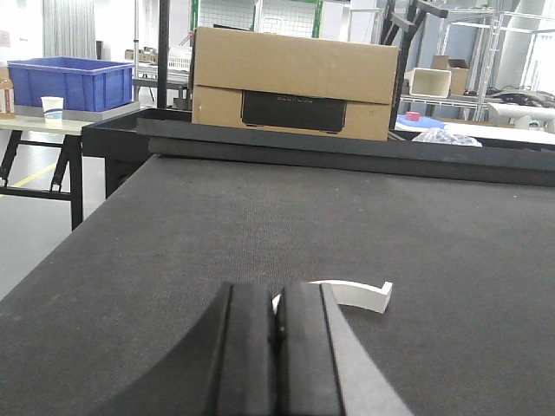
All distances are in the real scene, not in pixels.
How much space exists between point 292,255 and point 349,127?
51.9 centimetres

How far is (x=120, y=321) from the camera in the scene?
371mm

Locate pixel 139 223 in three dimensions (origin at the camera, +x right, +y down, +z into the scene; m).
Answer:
(-0.177, 0.047, 0.584)

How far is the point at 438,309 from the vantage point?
433mm

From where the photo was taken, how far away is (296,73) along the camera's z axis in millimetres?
938

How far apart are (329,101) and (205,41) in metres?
0.30

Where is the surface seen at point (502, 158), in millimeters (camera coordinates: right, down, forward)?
(530, -69, 975)

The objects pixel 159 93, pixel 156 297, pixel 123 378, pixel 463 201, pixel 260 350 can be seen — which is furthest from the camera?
pixel 159 93

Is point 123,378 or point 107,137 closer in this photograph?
point 123,378

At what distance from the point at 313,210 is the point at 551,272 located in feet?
1.08

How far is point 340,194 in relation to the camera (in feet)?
2.61

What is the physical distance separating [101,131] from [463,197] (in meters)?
0.99

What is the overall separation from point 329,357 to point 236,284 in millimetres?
33

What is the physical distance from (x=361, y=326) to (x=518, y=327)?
157 millimetres

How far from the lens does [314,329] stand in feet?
0.29

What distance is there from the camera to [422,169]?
0.98 metres

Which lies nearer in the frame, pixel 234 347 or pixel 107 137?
pixel 234 347

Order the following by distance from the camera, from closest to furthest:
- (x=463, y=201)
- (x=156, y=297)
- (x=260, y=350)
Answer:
(x=260, y=350), (x=156, y=297), (x=463, y=201)

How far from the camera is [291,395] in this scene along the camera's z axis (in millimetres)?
73

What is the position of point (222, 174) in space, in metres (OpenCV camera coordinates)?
(-0.092, -0.028, 0.852)

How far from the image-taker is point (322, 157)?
0.96 meters

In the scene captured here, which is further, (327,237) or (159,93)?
(159,93)

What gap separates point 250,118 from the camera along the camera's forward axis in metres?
0.95
